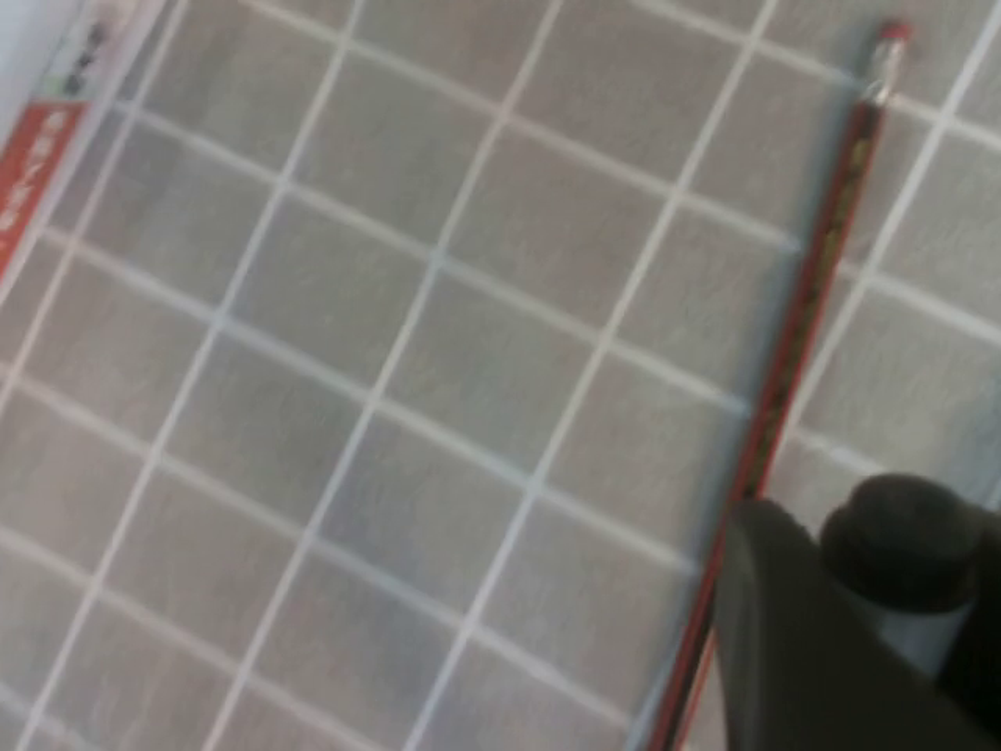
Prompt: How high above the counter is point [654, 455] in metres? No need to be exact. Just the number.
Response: 0.00

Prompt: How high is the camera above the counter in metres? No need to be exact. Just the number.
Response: 0.24

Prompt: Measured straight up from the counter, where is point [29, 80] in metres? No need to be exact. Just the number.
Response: 0.02

